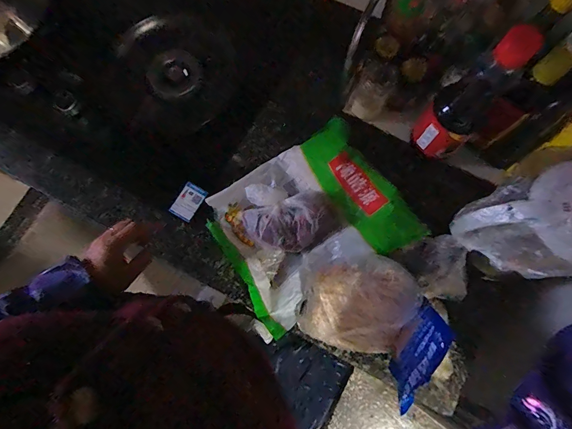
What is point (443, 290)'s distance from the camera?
560 mm

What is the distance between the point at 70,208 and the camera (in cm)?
65.2

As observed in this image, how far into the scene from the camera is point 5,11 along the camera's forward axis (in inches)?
15.16

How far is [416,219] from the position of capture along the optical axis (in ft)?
1.851

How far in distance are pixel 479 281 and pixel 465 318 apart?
0.069 m

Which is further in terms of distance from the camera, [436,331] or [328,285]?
[328,285]

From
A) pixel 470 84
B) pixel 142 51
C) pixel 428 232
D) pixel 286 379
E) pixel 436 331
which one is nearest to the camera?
pixel 436 331

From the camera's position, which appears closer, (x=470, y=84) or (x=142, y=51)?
(x=470, y=84)

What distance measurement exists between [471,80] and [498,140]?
0.125 meters

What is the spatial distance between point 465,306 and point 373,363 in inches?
7.52

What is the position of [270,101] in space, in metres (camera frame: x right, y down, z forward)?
(-0.030, -0.227, 0.689)

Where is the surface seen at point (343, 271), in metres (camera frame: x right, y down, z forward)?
(0.085, 0.086, 0.511)

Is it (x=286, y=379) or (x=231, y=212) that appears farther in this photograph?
(x=286, y=379)

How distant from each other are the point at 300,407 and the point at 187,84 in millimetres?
1191

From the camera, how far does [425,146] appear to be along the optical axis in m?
0.580

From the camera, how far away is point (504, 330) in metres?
0.554

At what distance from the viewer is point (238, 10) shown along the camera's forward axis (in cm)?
66.5

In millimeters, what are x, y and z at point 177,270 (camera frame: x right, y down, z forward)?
(-196, 103, 619)

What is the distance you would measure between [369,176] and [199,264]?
34.0 cm

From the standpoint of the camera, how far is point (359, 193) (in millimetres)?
592

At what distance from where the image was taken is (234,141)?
0.714 m

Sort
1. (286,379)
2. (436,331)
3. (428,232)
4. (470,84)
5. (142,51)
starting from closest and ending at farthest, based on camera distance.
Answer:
1. (436,331)
2. (470,84)
3. (428,232)
4. (142,51)
5. (286,379)

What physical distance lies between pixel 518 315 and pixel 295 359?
920 millimetres
